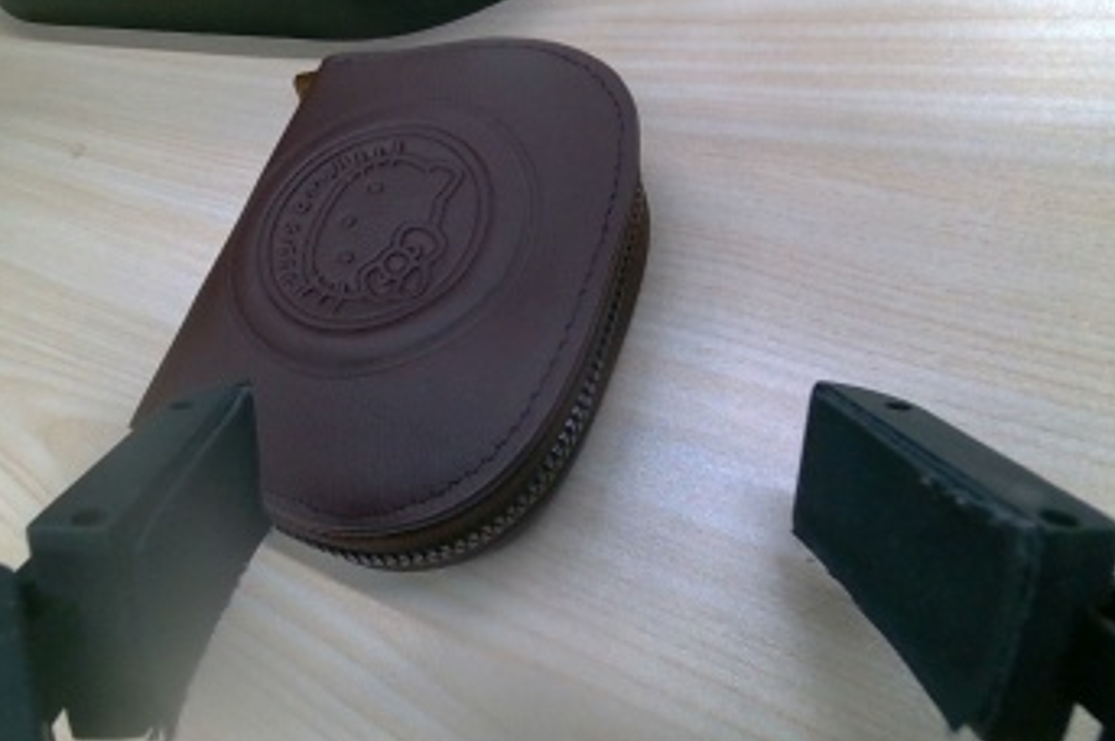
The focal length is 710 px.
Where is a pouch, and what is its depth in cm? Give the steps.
Location: (420, 297)
Edges: (303, 539), (548, 47)
Apparent size = √((548 − 303)² + (539 − 47)²) = 550 px
Physical size ≈ 10.7 cm
Depth = focal length × physical size ÷ apparent size = 710 × 10.7 ÷ 550 = 13.8 cm
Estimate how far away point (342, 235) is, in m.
0.139
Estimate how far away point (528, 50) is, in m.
0.146
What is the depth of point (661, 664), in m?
0.115
